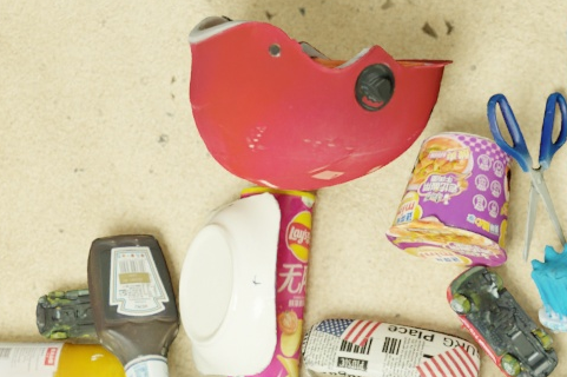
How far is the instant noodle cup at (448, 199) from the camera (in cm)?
97.8
